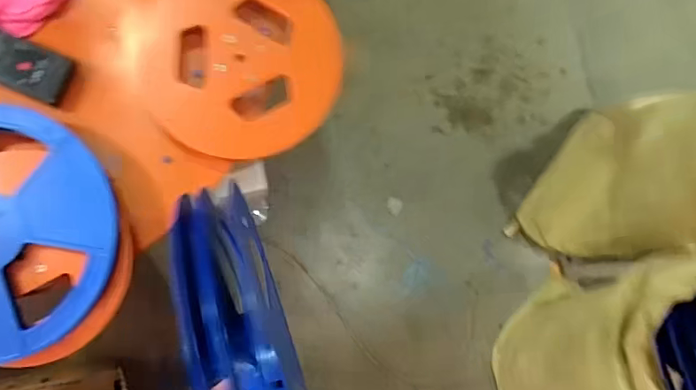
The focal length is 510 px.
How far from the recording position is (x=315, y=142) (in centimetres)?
116.3

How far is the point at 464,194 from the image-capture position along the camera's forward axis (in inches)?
50.27

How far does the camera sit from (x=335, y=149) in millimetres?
1180

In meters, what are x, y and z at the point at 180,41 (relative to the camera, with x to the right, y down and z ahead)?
(-0.230, -0.210, 0.683)

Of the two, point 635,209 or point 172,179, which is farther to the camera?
point 635,209

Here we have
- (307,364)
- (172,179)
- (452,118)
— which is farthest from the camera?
(452,118)

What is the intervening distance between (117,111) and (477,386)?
97.6 cm

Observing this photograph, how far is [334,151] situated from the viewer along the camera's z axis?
1180mm

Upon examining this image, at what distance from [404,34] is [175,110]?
764mm

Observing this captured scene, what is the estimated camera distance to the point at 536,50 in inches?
51.04

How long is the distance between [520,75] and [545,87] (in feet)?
0.205

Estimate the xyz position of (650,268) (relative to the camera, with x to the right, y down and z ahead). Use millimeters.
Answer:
(452, 115, 869)

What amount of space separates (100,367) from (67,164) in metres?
0.504

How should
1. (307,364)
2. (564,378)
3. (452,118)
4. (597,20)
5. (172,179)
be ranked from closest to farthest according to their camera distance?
(172,179), (564,378), (307,364), (452,118), (597,20)

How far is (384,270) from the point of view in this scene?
122.1 centimetres

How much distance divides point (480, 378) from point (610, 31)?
3.519ft

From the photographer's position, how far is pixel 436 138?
49.72 inches

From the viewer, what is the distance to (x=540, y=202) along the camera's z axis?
4.127ft

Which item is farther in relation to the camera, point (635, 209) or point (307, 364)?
point (307, 364)

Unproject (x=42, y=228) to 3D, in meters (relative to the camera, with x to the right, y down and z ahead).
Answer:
(-0.386, 0.041, 0.592)

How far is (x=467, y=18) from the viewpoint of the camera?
1.304 m

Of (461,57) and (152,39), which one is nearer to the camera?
(152,39)

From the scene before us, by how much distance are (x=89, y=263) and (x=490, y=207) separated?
0.940m
